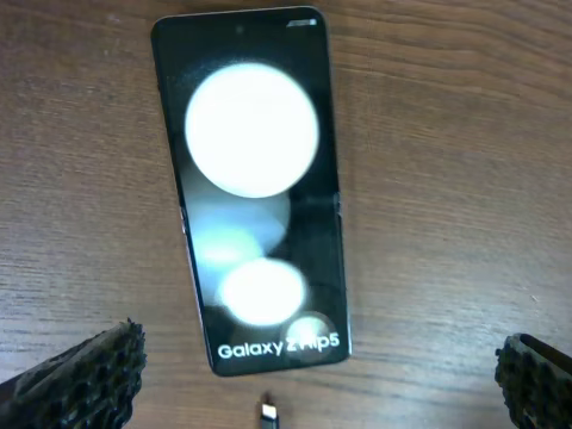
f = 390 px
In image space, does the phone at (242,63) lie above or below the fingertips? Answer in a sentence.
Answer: In the frame, the phone at (242,63) is above the fingertips.
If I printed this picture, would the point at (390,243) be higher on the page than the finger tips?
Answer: Yes.
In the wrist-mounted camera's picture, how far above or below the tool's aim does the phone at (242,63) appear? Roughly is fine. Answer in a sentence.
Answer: According to the wrist camera, the phone at (242,63) sits relative to the claw's center line at 6 cm up.
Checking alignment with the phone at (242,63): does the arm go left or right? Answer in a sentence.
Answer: The phone at (242,63) is positioned to the gripper's left.
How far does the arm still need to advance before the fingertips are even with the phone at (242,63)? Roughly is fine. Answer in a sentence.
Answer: In the pointing direction, the distance still to close between the jaws and the phone at (242,63) is 10 cm.
